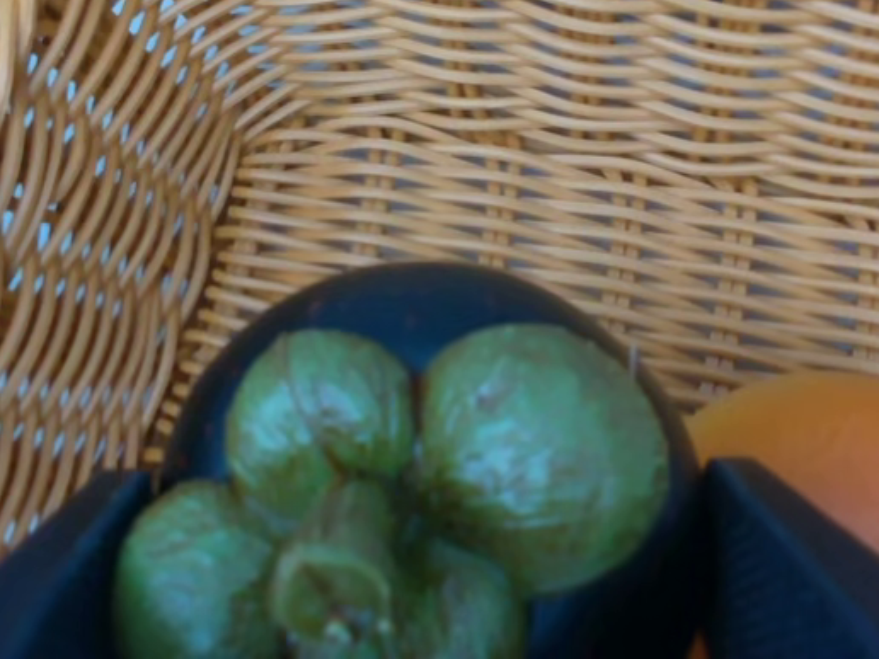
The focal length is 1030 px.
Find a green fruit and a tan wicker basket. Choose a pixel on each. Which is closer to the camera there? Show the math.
Green fruit: pixel (544, 446), depth ≈ 9.1 cm
Tan wicker basket: pixel (631, 75), depth ≈ 19.7 cm
Comparison: 9.1 < 19.7
Answer: green fruit
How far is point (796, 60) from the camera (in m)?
0.187
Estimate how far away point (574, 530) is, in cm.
9.0
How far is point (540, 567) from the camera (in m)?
0.091
